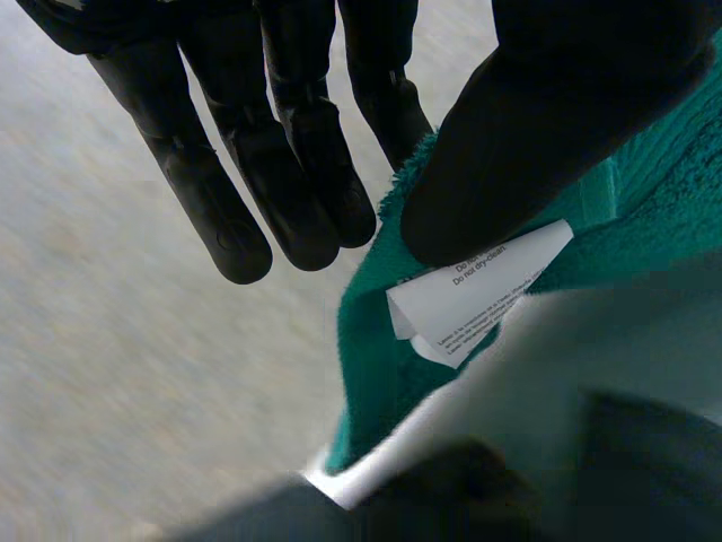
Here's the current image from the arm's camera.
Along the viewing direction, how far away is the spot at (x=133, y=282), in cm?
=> 53.7 centimetres
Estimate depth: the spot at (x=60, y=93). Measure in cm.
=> 53.8 centimetres
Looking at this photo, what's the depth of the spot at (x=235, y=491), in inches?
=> 21.3 inches
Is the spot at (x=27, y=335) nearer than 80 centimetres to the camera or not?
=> Yep
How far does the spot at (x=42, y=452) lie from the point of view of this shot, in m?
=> 0.492 metres
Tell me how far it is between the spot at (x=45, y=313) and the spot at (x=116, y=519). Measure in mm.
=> 252 millimetres
